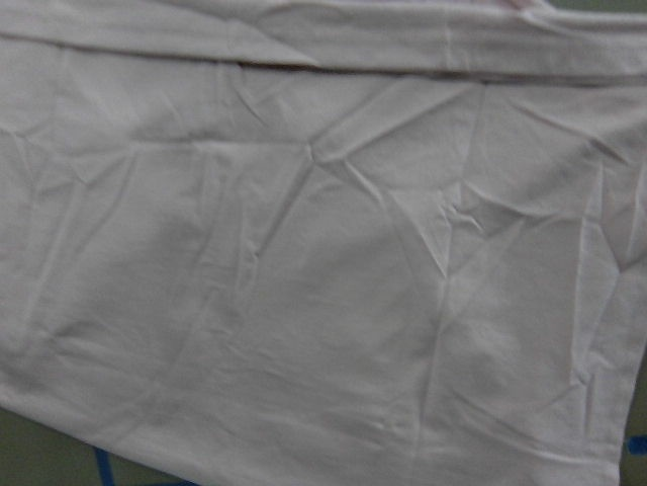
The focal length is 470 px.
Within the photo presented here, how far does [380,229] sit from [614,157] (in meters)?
0.130

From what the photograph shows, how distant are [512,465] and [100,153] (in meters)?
0.321

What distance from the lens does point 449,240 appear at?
0.269 meters

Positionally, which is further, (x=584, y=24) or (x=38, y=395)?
(x=38, y=395)

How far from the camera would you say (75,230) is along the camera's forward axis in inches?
12.56

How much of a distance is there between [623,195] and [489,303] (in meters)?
0.090

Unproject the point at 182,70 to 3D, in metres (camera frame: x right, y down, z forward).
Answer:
(-0.091, -0.109, 0.297)

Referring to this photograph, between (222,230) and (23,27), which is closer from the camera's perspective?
(222,230)

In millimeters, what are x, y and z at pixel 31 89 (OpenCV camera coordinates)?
(-202, -104, 321)

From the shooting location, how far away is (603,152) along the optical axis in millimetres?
250

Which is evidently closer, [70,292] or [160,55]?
[160,55]

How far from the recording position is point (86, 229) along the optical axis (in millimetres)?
317

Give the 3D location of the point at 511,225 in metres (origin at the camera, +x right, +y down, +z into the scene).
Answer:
(0.104, -0.009, 0.261)

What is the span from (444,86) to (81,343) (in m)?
0.290

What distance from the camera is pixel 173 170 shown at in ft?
0.992

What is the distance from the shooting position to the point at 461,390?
0.271 m

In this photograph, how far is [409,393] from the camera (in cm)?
27.8

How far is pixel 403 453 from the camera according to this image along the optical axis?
28.0 cm

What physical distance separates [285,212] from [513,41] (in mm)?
161

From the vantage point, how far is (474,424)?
0.271 metres

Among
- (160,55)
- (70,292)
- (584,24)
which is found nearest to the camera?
(584,24)

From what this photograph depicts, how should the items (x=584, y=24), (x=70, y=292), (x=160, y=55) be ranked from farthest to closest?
(x=70, y=292) → (x=160, y=55) → (x=584, y=24)

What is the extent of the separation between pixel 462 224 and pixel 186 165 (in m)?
0.175
